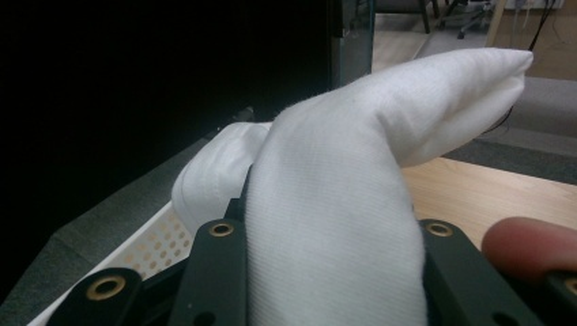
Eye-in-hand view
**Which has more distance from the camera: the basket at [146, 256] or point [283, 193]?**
The basket at [146, 256], by depth.

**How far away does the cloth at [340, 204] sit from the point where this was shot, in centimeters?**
The depth is 7.1 centimeters.

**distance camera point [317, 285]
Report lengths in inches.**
2.5 inches or so.

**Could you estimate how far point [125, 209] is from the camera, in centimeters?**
Estimated at 136.2 centimeters.

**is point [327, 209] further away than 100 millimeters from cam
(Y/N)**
N

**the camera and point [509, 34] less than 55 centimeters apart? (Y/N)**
N

